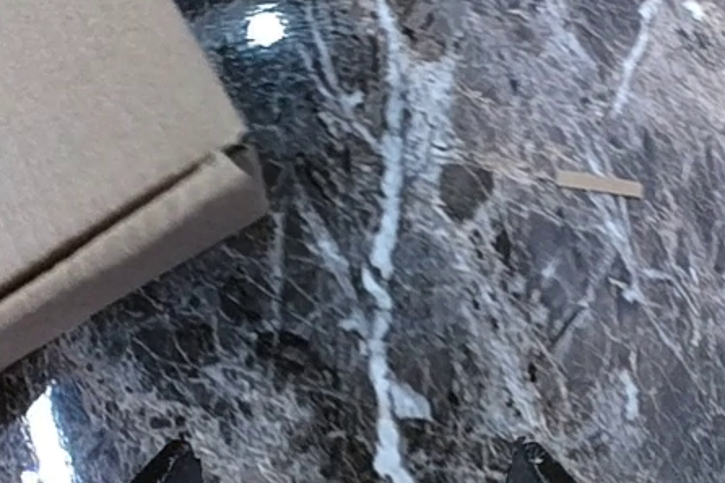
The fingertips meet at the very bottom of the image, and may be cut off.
Q: In the approach direction, what's the distance between the fingertips and the plain brown paper box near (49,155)?
A: Looks like 15 millimeters.
Q: The gripper should point straight at the plain brown paper box. How far must it move in each in-plane direction?
A: 51 millimeters left and 57 millimeters up should do it.
